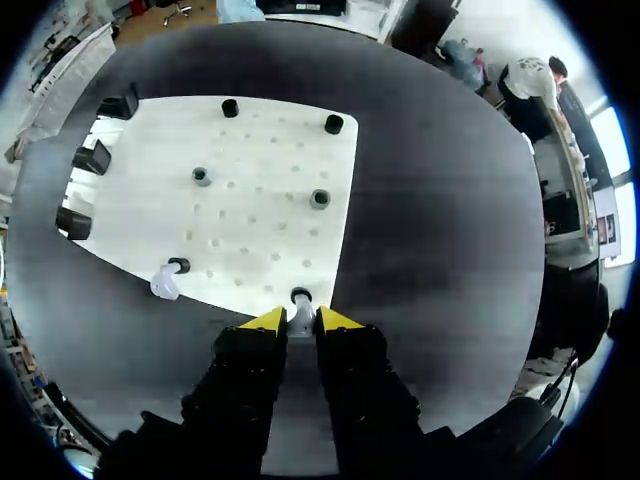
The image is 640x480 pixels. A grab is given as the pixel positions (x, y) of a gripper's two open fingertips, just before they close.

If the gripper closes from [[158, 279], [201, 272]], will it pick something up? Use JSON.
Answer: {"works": true}

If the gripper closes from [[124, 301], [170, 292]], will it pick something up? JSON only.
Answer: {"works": false, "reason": "finger_hits_object"}

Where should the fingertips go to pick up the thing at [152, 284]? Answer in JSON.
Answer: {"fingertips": [[175, 240], [185, 311]]}

